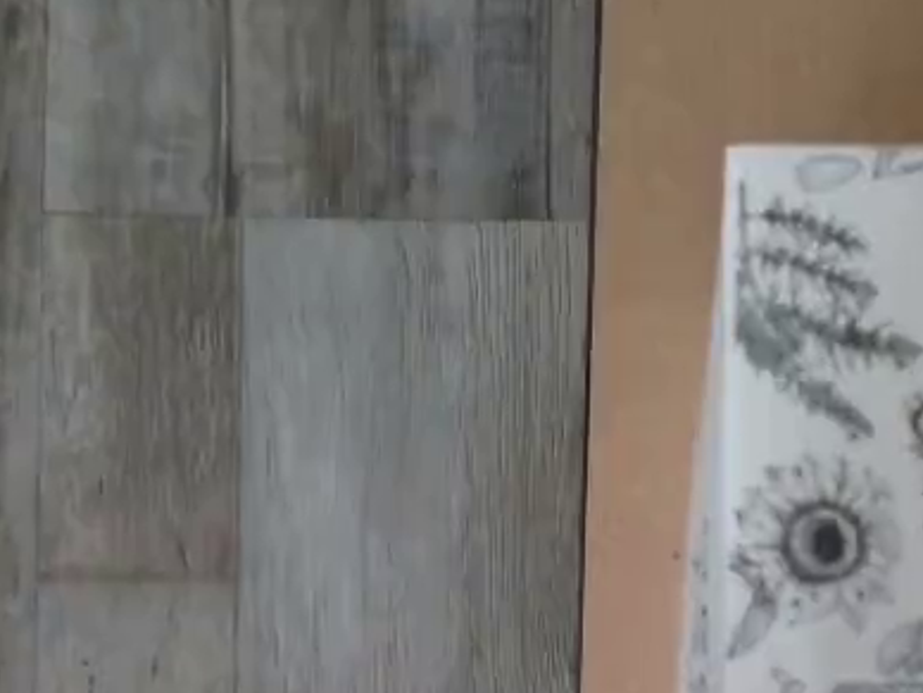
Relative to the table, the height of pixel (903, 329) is 7.2 inches.
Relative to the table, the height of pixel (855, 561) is 7.2 inches.
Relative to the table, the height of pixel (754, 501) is 7.2 inches.
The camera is 12.1 inches above the table.
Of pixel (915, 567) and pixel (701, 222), pixel (915, 567) is higher.
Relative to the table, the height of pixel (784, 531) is 7.2 inches.
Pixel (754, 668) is 7.2 inches above the table.
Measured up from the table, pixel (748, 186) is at 7.1 inches.
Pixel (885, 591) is 7.2 inches above the table.
